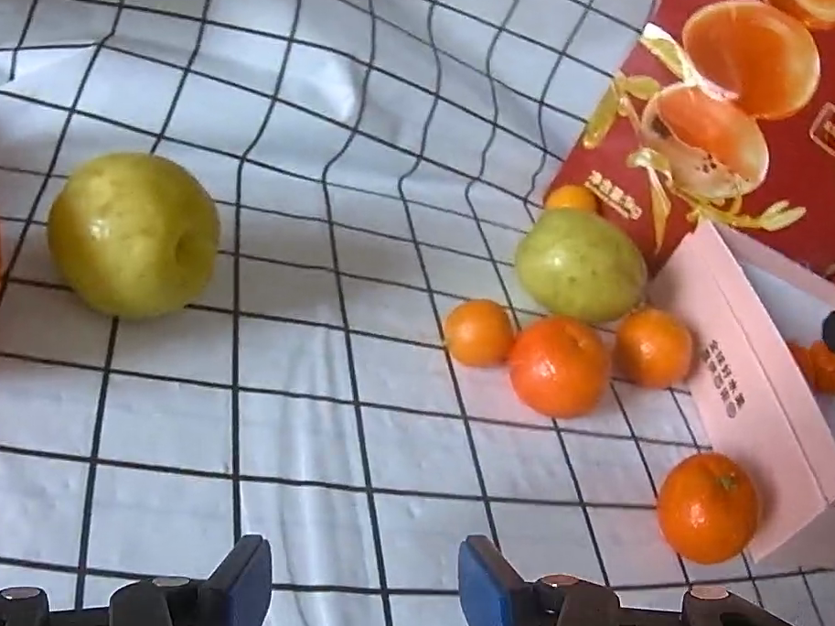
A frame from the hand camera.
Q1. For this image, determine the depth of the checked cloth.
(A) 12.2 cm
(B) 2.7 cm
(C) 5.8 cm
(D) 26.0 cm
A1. D

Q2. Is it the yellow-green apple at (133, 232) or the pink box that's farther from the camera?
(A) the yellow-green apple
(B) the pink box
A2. B

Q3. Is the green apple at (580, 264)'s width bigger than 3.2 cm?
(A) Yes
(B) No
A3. A

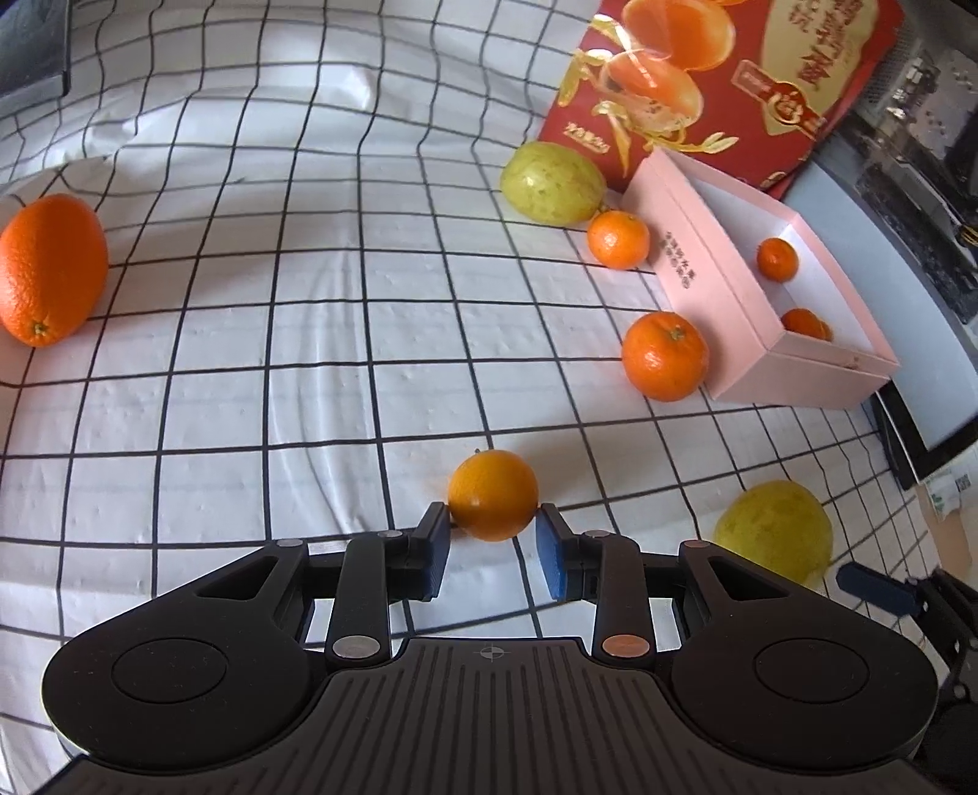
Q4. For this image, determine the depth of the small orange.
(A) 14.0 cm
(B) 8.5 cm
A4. A

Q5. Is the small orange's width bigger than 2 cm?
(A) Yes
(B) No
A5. A

